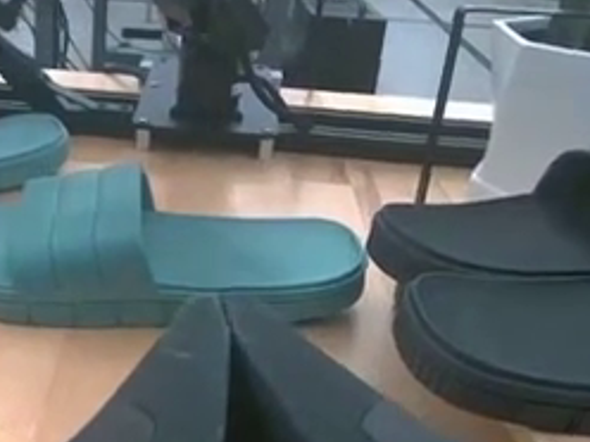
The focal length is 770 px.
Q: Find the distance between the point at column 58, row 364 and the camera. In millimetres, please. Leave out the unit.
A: 386
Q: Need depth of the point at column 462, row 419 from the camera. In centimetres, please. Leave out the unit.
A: 40.3
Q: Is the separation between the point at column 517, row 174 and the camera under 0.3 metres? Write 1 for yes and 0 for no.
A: 0
